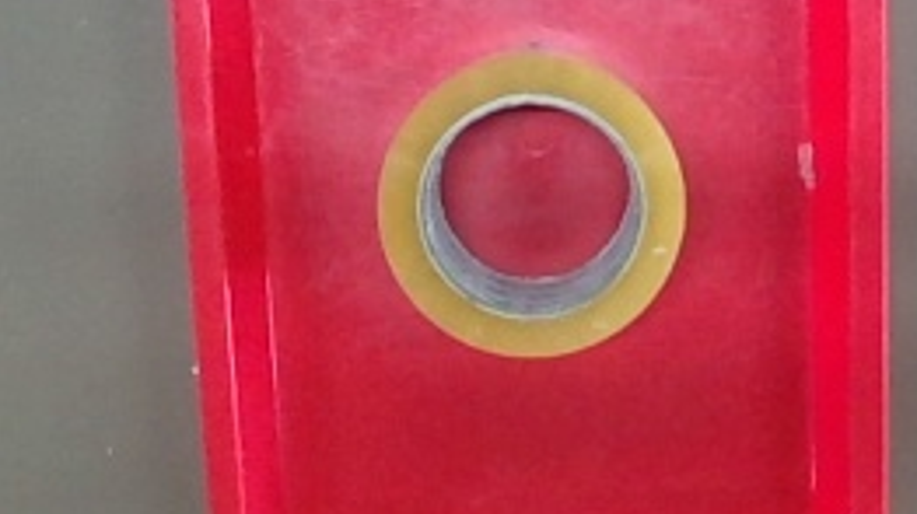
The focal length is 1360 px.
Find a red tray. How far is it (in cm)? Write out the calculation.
Location: (547, 354)
Opposite edges: (189, 212), (882, 189)
Size in the image = sqrt((882 - 189)^2 + (212 - 189)^2) = 693 px
Actual size: about 26.5 cm
Distance from the camera = focal length * actual size / size in the image = 1360 * 26.5 / 693 = 52.0 cm
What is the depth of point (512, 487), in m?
0.558
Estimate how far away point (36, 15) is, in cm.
53.5
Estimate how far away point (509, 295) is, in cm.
51.9
